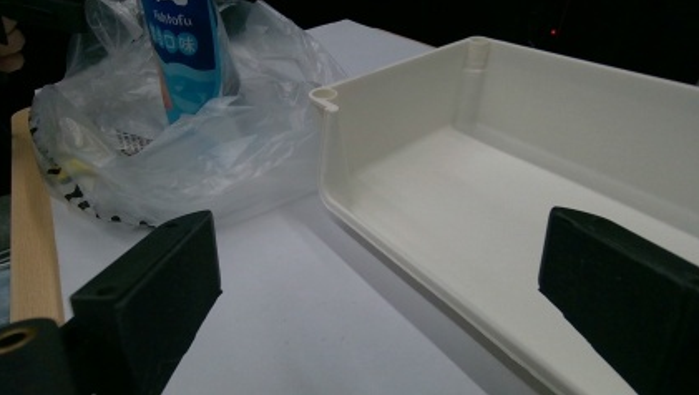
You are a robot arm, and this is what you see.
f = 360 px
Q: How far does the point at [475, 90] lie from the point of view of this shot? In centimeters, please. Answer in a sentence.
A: The distance from the camera to the point at [475, 90] is 34 centimeters.
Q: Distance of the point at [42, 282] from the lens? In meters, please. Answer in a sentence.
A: Looking through the camera, the point at [42, 282] is about 0.23 meters away.
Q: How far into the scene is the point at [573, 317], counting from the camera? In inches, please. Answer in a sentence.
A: In this image, the depth of the point at [573, 317] is roughly 3 inches.
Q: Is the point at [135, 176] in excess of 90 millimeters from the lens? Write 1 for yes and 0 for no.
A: 1
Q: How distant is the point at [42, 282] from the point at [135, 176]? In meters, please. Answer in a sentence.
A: The distance separating the point at [135, 176] and the point at [42, 282] is roughly 0.10 meters.
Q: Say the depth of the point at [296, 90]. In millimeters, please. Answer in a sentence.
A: From the lens, the point at [296, 90] is about 281 millimeters away.
